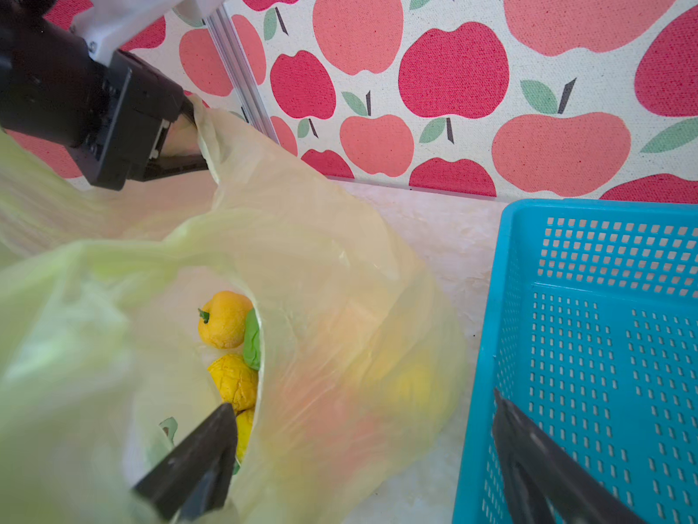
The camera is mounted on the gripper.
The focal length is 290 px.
point x=653, y=176 distance to camera	0.397 m
viewer distance to point x=520, y=34	0.387 m
point x=557, y=389 distance from lens	0.295 m
